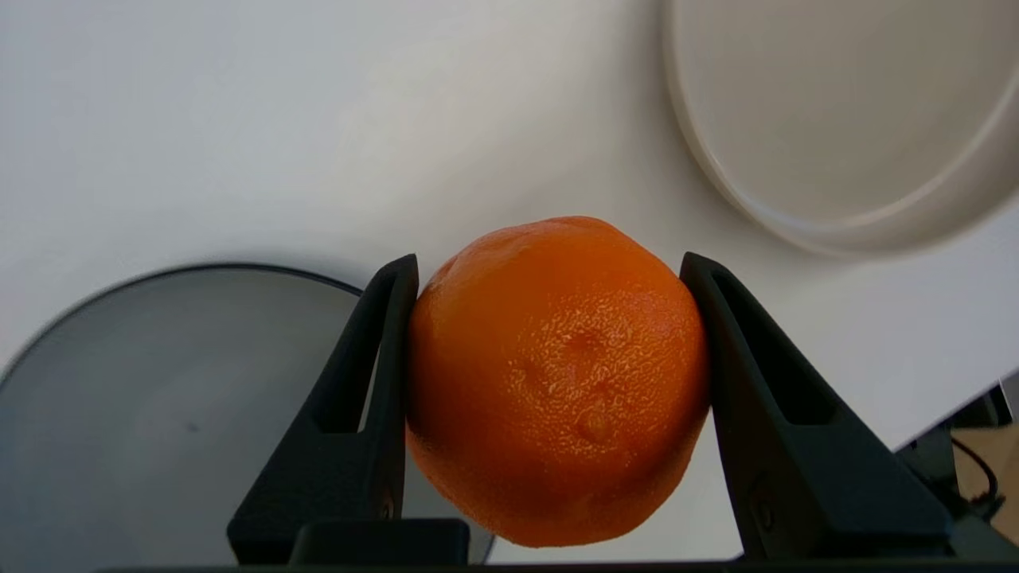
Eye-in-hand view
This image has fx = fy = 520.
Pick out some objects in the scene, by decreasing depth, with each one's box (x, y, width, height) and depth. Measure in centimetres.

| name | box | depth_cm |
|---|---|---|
| white bowl | [665, 0, 354, 255] | 24.7 |
| gray plate | [0, 267, 463, 306] | 22.7 |

